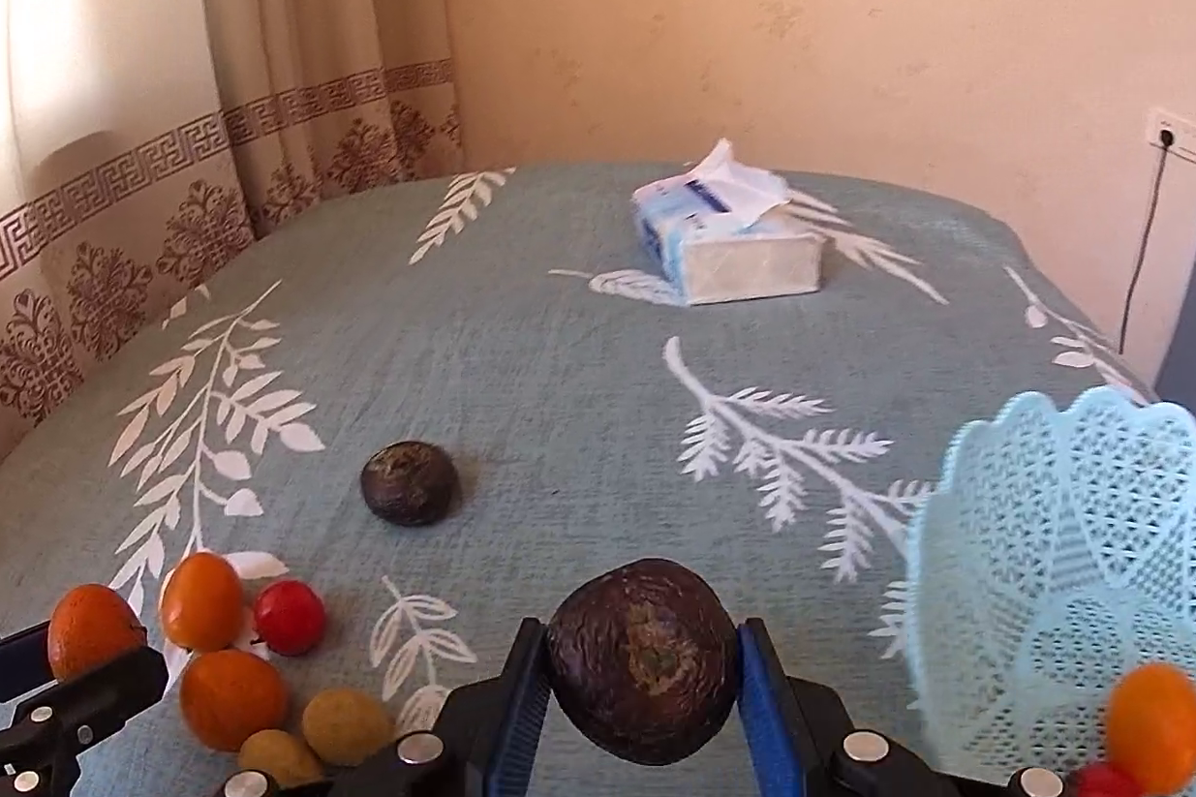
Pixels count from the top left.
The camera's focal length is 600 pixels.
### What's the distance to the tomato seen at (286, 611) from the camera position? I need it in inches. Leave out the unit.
7.2

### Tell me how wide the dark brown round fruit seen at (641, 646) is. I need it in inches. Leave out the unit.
1.5

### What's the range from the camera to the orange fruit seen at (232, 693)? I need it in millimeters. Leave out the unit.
146

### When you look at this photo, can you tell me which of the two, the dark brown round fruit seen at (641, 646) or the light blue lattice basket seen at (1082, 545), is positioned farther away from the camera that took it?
light blue lattice basket

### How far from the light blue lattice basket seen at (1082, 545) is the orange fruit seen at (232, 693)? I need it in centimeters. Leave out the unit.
30.8

